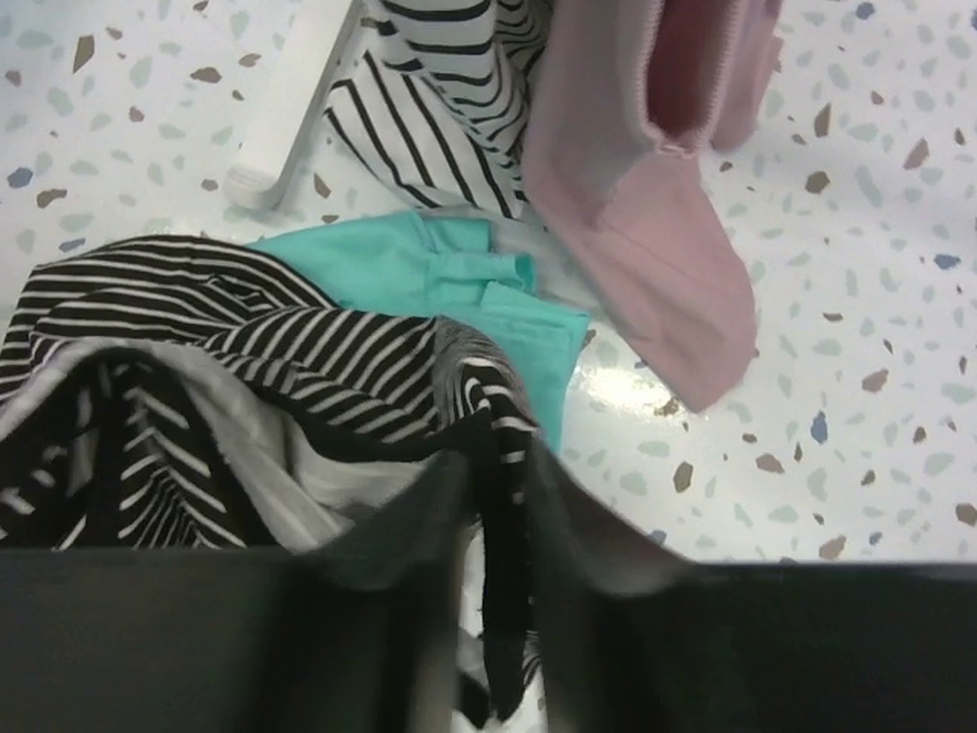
Determine whether the teal cloth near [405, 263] is within 7 inches of the end-effector fingertips. (Y/N) -> N
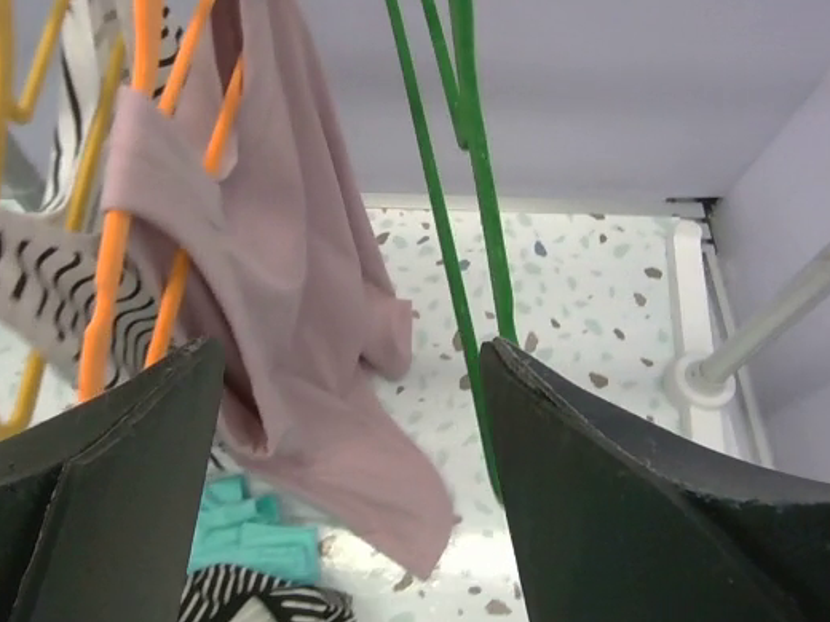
Determine whether the teal cloth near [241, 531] is within 32 inches of the end-effector fingertips. (Y/N) -> Y
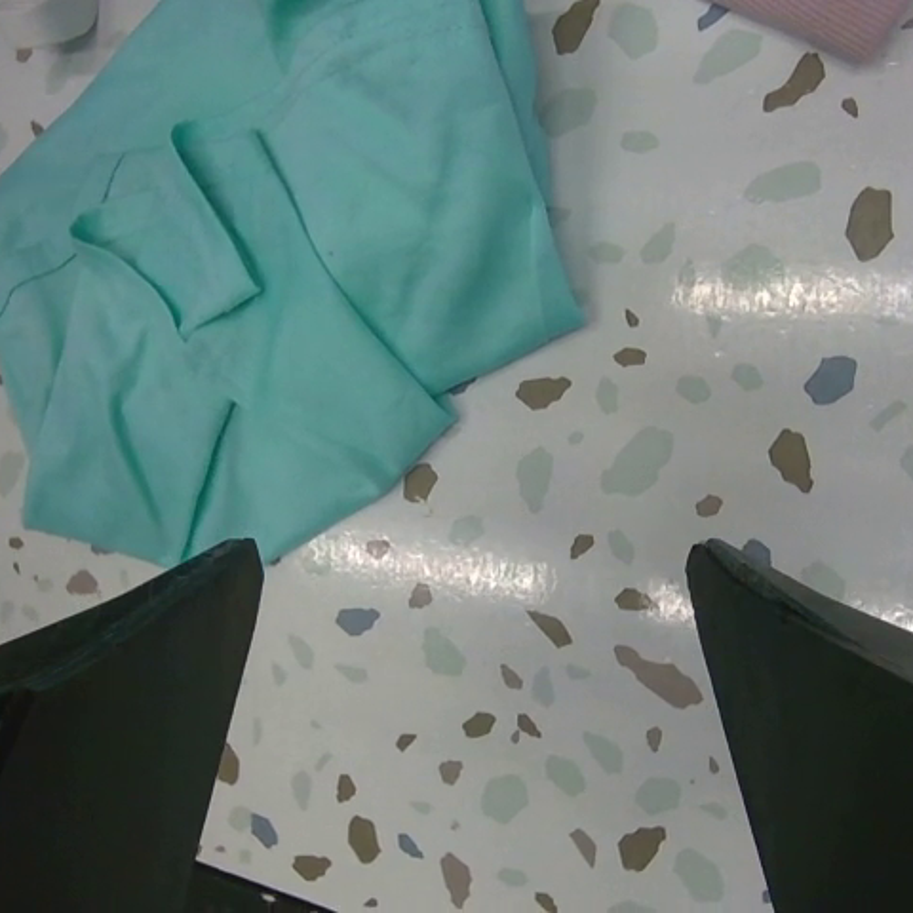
Determine whether the teal cloth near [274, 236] is within 13 inches of the end-effector fingertips. (Y/N) -> Y
